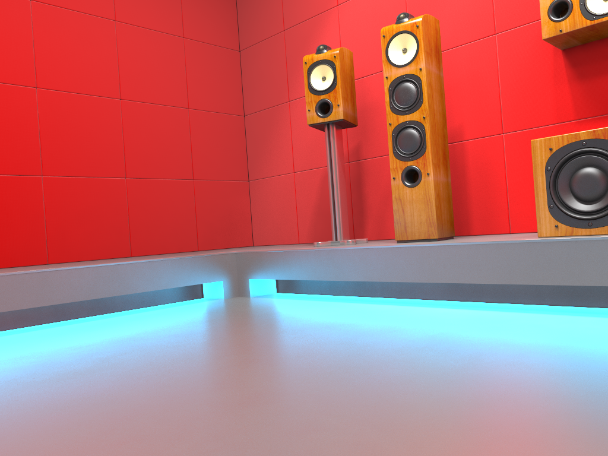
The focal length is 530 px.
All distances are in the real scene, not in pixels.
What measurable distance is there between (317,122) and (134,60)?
1453 millimetres

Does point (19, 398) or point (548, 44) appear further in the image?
point (548, 44)

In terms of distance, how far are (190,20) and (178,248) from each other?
1622 millimetres

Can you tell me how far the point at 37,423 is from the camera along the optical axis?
1.01 m

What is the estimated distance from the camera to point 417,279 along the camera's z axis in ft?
6.87

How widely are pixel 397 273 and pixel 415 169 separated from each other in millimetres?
504

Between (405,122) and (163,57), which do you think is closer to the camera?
(405,122)

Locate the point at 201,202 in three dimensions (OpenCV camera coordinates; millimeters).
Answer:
(-723, -182, 3719)

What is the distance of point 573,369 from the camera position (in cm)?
112

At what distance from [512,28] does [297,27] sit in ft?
5.03

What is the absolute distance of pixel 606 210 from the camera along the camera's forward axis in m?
1.77

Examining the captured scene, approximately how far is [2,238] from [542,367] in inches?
107

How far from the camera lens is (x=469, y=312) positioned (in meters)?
1.90

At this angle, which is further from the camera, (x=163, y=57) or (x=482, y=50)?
(x=163, y=57)

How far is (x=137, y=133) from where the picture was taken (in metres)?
3.40

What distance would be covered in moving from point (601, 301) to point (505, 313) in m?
0.33

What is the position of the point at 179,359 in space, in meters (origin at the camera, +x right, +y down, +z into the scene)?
(-0.35, 0.37, 1.47)

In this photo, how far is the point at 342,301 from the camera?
243 centimetres

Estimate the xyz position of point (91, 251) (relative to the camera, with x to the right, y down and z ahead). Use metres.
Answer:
(-1.27, 0.14, 3.15)

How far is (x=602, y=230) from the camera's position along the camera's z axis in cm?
178

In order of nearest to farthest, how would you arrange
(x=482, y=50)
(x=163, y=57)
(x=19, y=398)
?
(x=19, y=398) → (x=482, y=50) → (x=163, y=57)

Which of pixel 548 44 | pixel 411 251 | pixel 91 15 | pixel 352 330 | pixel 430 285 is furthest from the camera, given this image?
pixel 91 15

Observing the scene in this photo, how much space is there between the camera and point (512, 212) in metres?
2.61
